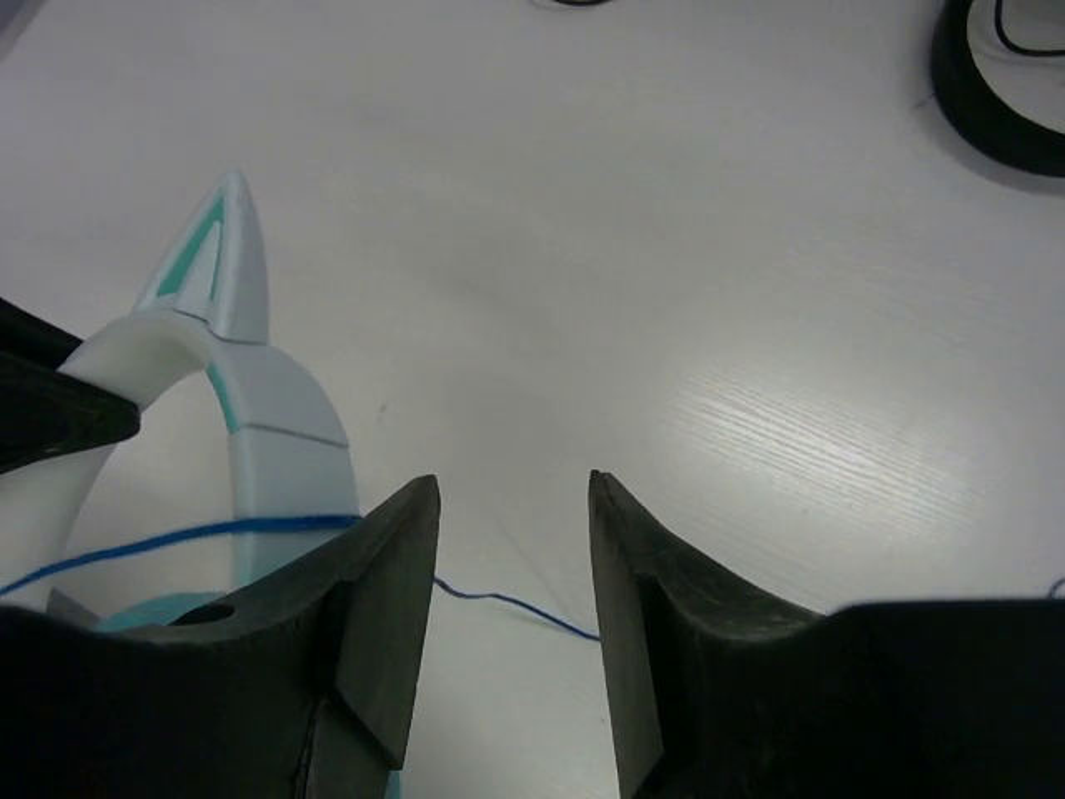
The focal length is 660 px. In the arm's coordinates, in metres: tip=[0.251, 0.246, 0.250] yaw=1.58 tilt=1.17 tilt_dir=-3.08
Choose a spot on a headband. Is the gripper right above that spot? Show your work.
Headband: at (275, 425)
Going straight down, the gripper lands at: (579, 557)
Error right in the picture ≈ -0.048 m
Error up in the picture ≈ 0.011 m
Picture right, in the arm's axes = (cos(yaw), sin(yaw)) = (cos(1.58), sin(1.58)) = (-0.009, 1.000)
Picture up, in the arm's axes = (-sin(yaw), cos(yaw)) = (-1.000, -0.009)
Move = error right * picture right + error up * picture up = -0.048 * (-0.009, 1.000) + 0.011 * (-1.000, -0.009) = (-0.011, -0.048) m
Target = tip + move = (0.251, 0.246) + (-0.011, -0.048) = (0.240, 0.198) m
Distance to move = sqrt((-0.011)^2 + (-0.048)^2) = 0.049 m
Lined up (within 0.02 m)? 0.049 >= 0.02, so no
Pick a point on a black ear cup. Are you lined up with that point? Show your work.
Black ear cup: at (999, 85)
Going straight down, the gripper lands at: (579, 557)
Error right in the picture ≈ 0.265 m
Error up in the picture ≈ 0.273 m
Picture right, in the arm's axes = (cos(yaw), sin(yaw)) = (cos(1.58), sin(1.58)) = (-0.009, 1.000)
Picture up, in the arm's axes = (-sin(yaw), cos(yaw)) = (-1.000, -0.009)
Move = error right * picture right + error up * picture up = 0.265 * (-0.009, 1.000) + 0.273 * (-1.000, -0.009) = (-0.275, 0.263) m
Target = tip + move = (0.251, 0.246) + (-0.275, 0.263) = (-0.024, 0.509) m
Distance to move = sqrt((-0.275)^2 + 0.263^2) = 0.381 m
Lined up (within 0.02 m)? 0.381 >= 0.02, so no
